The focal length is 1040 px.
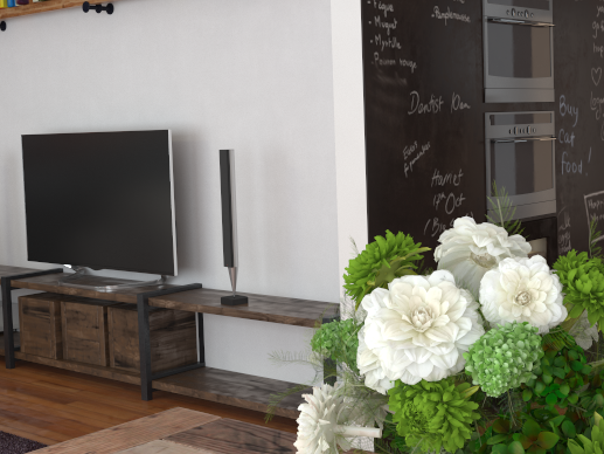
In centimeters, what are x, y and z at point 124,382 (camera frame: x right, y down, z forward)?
(-90, 79, 529)

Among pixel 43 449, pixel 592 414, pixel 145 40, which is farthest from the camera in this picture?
pixel 145 40

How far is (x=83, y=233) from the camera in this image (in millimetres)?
5416

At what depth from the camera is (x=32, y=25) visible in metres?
5.88

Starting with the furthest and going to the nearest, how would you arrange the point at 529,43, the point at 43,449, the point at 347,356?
the point at 529,43
the point at 43,449
the point at 347,356

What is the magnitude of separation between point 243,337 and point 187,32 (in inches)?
59.2

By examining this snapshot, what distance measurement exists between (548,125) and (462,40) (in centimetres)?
77

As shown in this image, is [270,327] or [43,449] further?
[270,327]

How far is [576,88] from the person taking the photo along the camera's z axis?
4.87 metres

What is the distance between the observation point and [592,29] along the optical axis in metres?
4.98

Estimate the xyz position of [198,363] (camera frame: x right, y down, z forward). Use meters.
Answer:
(-0.52, 0.67, 5.15)

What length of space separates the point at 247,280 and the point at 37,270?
1.65 meters

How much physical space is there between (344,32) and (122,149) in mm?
1805

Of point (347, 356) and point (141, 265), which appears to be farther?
point (141, 265)

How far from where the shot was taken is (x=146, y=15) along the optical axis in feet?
17.1

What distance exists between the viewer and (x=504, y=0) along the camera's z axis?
4.34 metres

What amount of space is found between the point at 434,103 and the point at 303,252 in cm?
103

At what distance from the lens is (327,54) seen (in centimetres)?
446

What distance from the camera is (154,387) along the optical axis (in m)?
4.91

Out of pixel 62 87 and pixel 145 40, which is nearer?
pixel 145 40

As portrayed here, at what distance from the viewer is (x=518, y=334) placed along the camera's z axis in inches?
33.3

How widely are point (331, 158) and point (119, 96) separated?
147 cm

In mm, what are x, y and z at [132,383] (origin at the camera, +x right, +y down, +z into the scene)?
(-817, 751, 5012)
